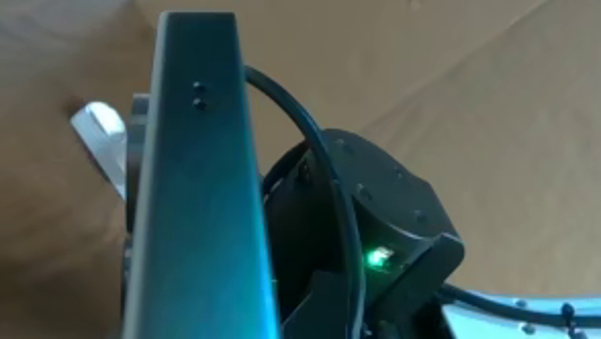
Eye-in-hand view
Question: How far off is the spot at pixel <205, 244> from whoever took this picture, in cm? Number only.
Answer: 7.9

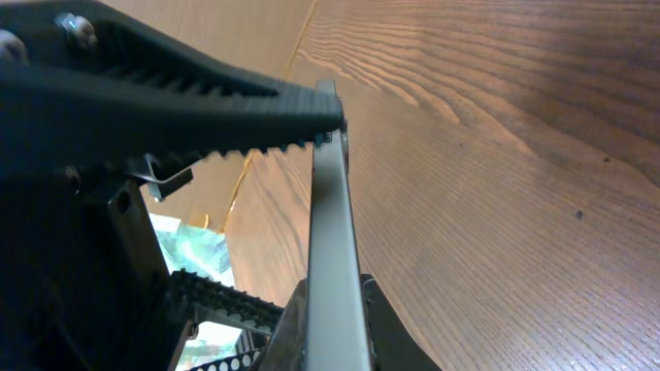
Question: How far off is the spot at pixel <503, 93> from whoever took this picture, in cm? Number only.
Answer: 25.4

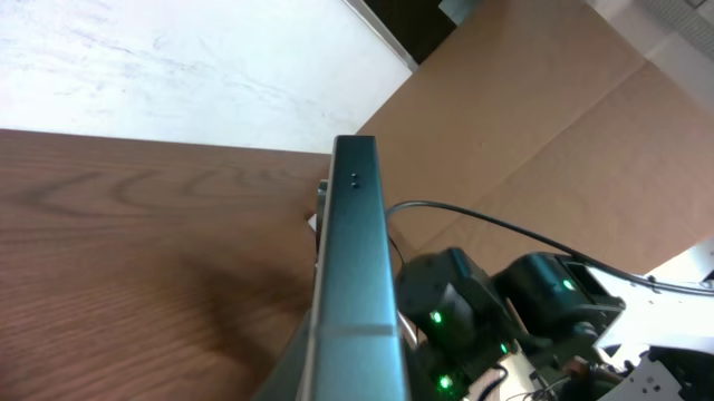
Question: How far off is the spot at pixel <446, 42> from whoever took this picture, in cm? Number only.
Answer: 104.5

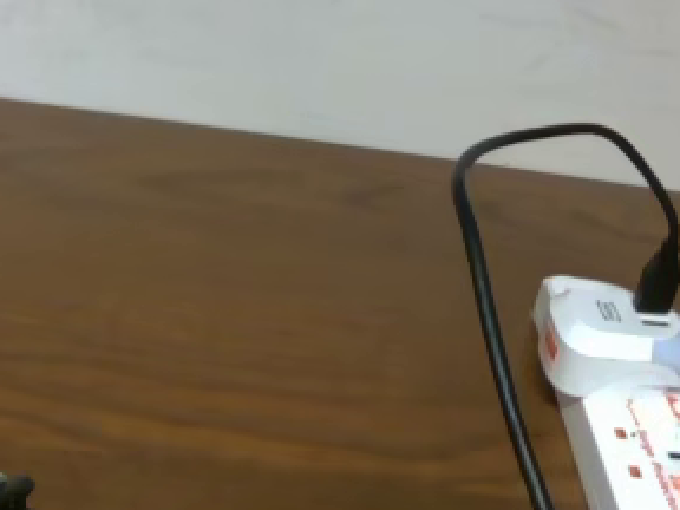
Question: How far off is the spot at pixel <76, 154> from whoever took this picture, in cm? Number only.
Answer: 55.1

